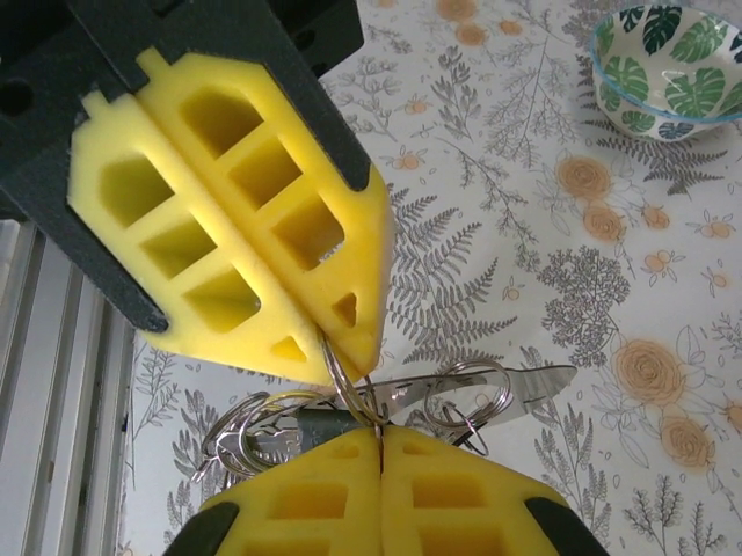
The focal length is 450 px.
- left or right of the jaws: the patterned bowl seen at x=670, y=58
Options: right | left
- right
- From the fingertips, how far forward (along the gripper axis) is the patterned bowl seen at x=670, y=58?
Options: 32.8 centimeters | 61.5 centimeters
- 32.8 centimeters
